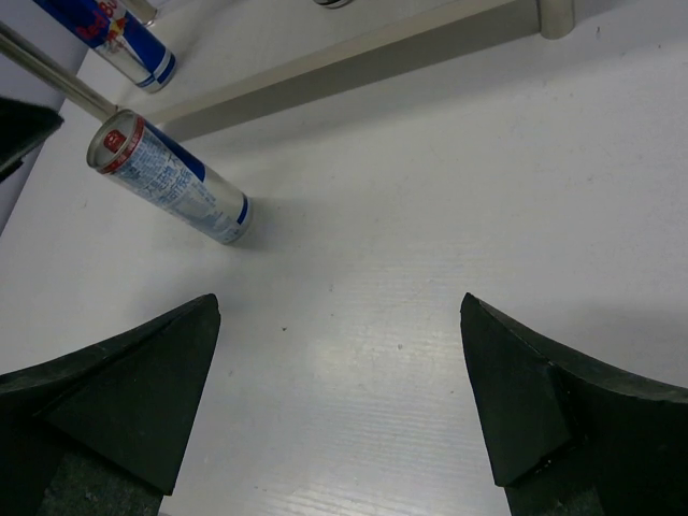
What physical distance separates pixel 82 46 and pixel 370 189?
0.800 metres

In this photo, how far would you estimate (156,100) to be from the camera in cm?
44.5

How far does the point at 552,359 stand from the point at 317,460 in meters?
0.230

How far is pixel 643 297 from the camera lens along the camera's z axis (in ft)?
0.746

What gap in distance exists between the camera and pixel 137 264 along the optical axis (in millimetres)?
458

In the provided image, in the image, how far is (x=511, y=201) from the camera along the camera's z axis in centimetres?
28.4

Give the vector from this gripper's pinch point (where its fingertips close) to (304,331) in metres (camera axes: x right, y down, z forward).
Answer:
(-0.031, 0.039, 0.172)

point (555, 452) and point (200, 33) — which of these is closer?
point (555, 452)

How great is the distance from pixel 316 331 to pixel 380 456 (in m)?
0.098

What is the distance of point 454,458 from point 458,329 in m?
0.075

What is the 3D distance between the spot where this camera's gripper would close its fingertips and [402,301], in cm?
15.0

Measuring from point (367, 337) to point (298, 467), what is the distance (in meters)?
0.098

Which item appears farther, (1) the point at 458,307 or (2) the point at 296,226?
(2) the point at 296,226

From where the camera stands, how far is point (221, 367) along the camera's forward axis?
1.139 feet

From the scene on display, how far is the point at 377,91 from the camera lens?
1.264 feet

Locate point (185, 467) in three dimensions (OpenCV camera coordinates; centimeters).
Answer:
(-13.0, 16.4, 32.6)

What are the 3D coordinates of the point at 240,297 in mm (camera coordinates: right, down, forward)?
(-98, 36, 367)

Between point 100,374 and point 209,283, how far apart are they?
32.1 cm

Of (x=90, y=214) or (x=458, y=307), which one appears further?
(x=90, y=214)

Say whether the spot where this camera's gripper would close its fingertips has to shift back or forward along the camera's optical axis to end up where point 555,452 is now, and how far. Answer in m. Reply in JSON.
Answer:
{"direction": "back", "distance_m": 0.071}

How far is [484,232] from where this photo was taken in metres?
0.285

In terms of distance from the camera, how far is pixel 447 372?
26.1cm

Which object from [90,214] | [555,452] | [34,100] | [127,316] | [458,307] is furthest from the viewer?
[34,100]

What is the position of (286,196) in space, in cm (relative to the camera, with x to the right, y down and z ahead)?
(-6.1, -5.5, 38.8)

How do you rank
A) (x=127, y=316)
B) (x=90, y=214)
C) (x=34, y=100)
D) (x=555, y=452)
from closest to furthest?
1. (x=555, y=452)
2. (x=127, y=316)
3. (x=90, y=214)
4. (x=34, y=100)

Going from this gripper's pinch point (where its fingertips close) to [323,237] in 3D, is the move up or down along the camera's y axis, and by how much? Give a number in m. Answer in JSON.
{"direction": "up", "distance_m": 0.034}

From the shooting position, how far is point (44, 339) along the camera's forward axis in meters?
0.490
